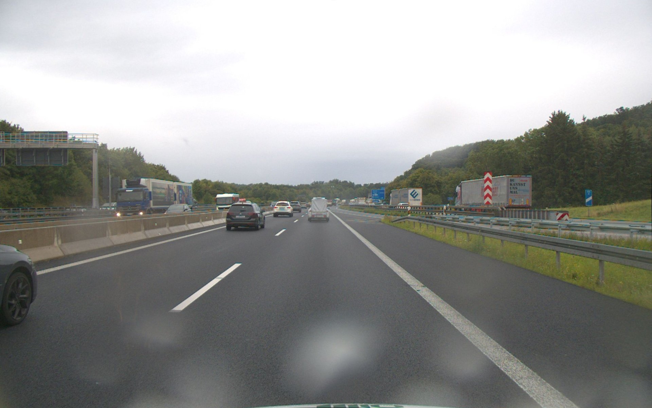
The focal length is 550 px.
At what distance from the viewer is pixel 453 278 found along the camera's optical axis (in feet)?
37.5

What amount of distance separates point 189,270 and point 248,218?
16.5 m

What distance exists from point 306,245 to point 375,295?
10.6m

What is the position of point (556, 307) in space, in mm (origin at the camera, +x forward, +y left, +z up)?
(8372, -3436, -1547)

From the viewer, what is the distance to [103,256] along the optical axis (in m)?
15.3

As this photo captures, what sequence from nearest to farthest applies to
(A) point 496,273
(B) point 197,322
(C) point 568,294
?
(B) point 197,322
(C) point 568,294
(A) point 496,273

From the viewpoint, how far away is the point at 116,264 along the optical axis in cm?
1334

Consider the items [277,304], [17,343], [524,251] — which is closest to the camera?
[17,343]

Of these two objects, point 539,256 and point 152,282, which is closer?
point 152,282

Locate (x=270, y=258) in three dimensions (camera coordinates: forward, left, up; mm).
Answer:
(15028, 1679, -1508)

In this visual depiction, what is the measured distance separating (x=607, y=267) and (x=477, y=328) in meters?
6.60

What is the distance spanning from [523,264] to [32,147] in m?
58.2

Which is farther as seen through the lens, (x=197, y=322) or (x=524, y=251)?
(x=524, y=251)

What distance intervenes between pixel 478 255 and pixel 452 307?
8644 millimetres

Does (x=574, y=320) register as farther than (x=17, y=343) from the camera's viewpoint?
Yes

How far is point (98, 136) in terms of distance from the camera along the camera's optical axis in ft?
195

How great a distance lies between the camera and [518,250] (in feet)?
52.3

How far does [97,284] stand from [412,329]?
6.21 metres

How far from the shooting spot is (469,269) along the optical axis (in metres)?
13.0

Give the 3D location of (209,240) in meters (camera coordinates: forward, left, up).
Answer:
(21.87, 4.86, -1.52)

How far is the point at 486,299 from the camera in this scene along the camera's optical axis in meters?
9.04

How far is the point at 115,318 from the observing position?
7327 mm

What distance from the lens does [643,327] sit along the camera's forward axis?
7001mm
